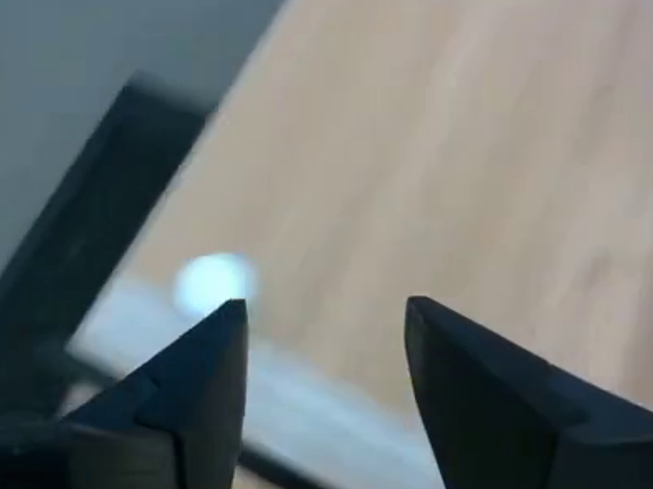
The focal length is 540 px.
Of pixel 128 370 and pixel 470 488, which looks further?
pixel 128 370

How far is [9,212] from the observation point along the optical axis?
49.30 inches

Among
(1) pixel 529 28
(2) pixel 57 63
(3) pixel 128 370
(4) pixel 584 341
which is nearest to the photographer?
(3) pixel 128 370

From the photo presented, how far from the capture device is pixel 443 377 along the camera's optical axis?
8.9cm

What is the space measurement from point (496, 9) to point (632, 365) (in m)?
0.280

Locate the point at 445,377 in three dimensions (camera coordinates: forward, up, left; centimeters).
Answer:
(8.8, -2.1, -1.9)

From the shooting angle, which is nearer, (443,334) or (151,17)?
(443,334)

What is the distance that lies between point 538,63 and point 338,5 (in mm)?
125

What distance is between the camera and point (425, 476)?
0.825 feet

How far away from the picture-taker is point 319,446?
252 mm

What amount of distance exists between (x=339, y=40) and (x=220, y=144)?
98 millimetres

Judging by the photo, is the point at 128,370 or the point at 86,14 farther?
the point at 86,14

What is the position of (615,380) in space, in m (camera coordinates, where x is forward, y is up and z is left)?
(0.419, -0.101, -0.213)

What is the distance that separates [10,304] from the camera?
2.506 feet

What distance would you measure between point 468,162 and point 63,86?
4.459ft

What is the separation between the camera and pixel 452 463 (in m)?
0.088

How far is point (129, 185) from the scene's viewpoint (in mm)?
818

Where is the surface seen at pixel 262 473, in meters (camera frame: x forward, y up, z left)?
(0.254, -0.108, 0.031)

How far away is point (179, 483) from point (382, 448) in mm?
209

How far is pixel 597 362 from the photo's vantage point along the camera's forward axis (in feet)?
1.387

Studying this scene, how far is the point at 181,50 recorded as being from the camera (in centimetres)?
139.9

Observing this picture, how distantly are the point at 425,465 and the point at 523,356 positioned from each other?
193 mm

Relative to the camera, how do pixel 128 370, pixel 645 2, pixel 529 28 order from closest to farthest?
pixel 128 370, pixel 529 28, pixel 645 2
